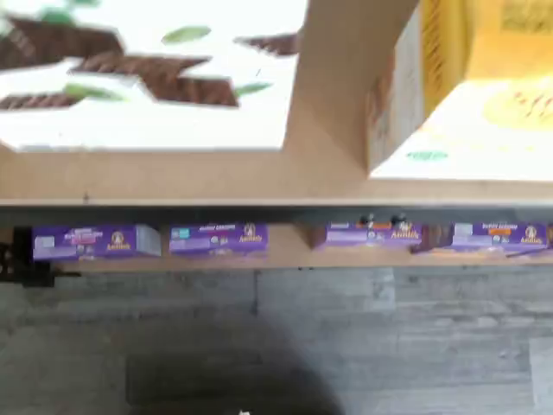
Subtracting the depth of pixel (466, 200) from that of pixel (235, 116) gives -59 mm.
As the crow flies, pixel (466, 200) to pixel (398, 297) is 750 mm.
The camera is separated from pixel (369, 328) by 1002 mm.
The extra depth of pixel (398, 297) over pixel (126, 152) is 724 mm.
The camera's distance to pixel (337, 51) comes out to 300 mm.
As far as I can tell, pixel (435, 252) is 873 mm from the camera.
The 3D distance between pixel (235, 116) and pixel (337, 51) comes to 100 mm.
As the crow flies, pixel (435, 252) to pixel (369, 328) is 220 mm.
